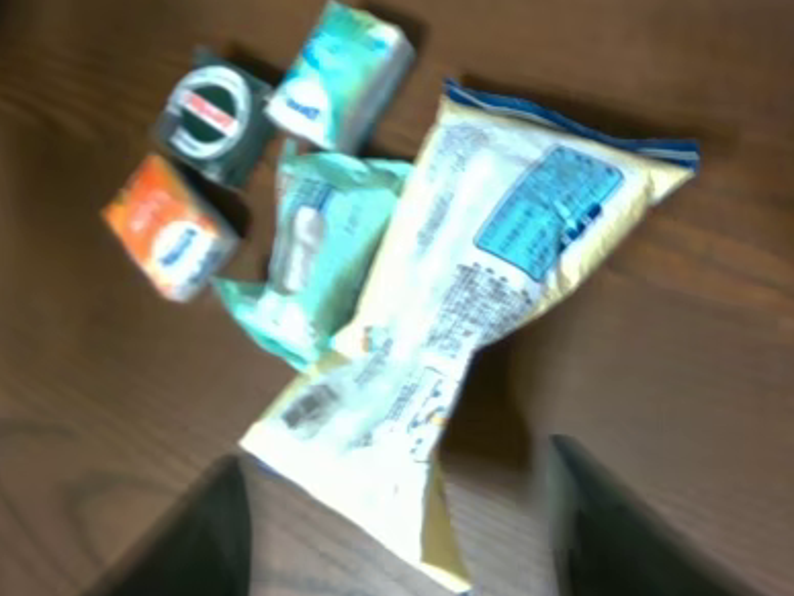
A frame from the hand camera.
(1) Okay, and how long is the package seen at 355,58 (mm)? Answer in JSON.
Solution: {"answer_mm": 72}
(2) How wide do my fingers need to spread to hold the package seen at 355,58 (mm)? Answer in JSON.
Solution: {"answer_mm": 51}
